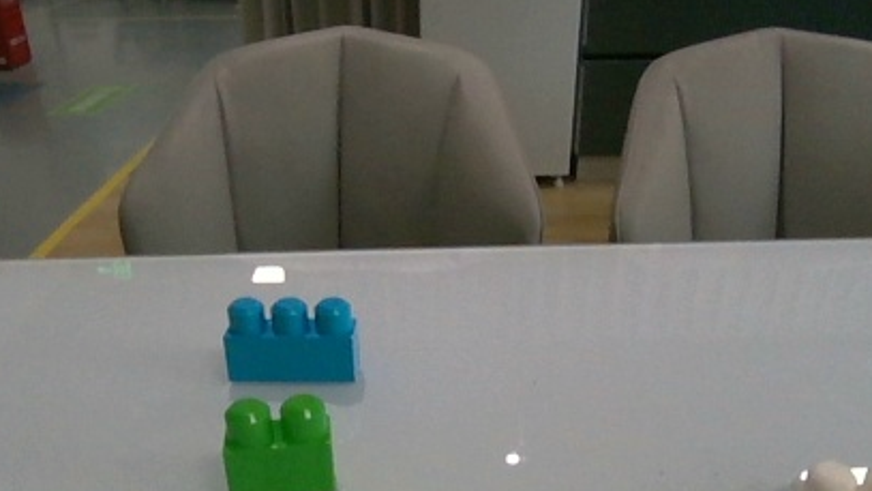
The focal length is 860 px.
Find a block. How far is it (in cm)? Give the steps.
Location: (286, 348)
Edges: (223, 339), (356, 339)
Apparent span = 356 - 223 = 133 px
True span ≈ 9.6 cm
Depth = focal length * true span / apparent span = 860 * 9.6 / 133 = 62.1 cm
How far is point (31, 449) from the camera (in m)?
0.580
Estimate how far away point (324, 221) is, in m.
1.004
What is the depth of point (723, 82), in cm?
96.8
